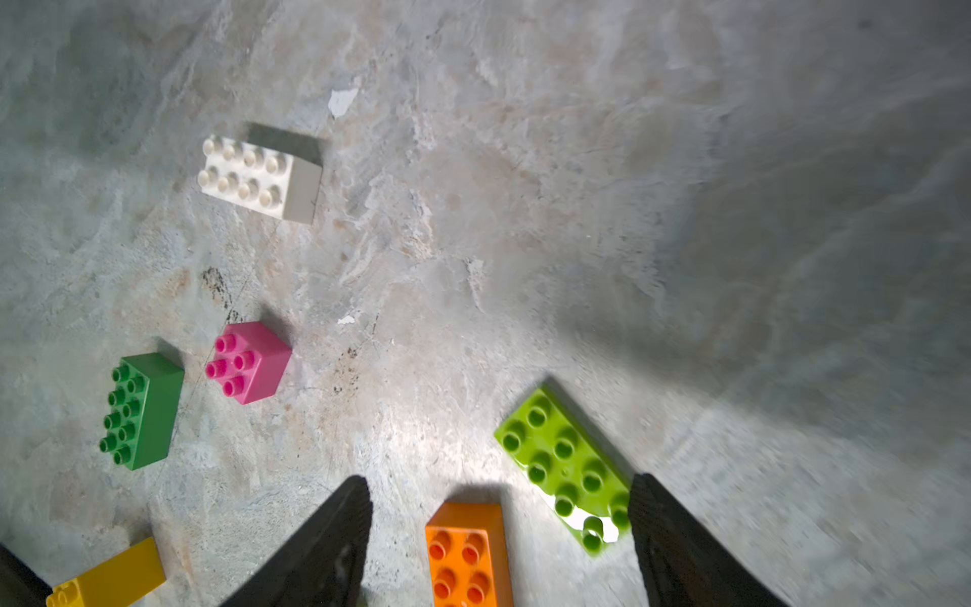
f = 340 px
Q: Suppose the pink brick @ 251,361 and the orange brick @ 463,529 swapped spots. In the image, which side of the orange brick @ 463,529 would the pink brick @ 251,361 then be on: left or right?
A: Right
Q: If the picture were flipped upside down, would the pink brick @ 251,361 be above the orange brick @ 463,529?
A: No
Q: If y coordinates were measured upward from the bottom edge of the photo, which of the pink brick @ 251,361 or the orange brick @ 463,529 would have the larger y?
A: The pink brick
Q: Sweeping across the picture rightward, which of the pink brick @ 251,361 or the lime brick @ 547,443 gets touched last?
A: The lime brick
